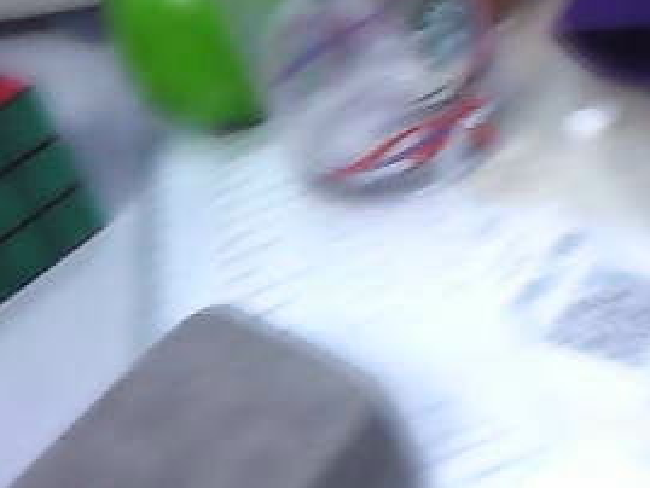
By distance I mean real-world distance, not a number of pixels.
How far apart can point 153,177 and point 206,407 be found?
173 mm

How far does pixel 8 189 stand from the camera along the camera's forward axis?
13.99 inches

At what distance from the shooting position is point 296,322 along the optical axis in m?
0.308

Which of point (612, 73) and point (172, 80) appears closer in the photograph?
point (612, 73)

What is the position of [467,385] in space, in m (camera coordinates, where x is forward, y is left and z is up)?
(0.268, -0.035, -0.035)

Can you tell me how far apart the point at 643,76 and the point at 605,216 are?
0.057 meters

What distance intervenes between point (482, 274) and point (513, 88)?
88mm

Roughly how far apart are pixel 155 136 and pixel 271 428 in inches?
8.44

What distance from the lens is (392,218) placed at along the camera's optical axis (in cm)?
32.8

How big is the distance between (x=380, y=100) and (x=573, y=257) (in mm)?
71

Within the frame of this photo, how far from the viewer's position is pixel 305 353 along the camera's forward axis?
24.3 centimetres

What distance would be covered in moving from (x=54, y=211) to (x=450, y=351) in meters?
0.152

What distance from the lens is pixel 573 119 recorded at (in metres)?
0.334

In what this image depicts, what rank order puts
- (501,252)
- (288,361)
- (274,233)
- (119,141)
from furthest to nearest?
(119,141), (274,233), (501,252), (288,361)

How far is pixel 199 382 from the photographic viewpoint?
0.248m

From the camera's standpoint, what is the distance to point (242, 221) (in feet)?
1.171

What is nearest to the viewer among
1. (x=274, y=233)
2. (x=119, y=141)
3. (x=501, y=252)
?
(x=501, y=252)

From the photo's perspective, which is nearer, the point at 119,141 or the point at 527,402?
the point at 527,402

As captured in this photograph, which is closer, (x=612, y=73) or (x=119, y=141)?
(x=612, y=73)

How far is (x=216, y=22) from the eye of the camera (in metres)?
0.375

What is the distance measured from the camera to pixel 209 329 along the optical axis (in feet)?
0.842

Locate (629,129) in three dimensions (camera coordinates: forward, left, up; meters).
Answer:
(0.321, -0.091, 0.035)

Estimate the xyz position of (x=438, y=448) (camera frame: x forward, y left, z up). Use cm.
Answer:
(25.7, -2.6, -4.8)
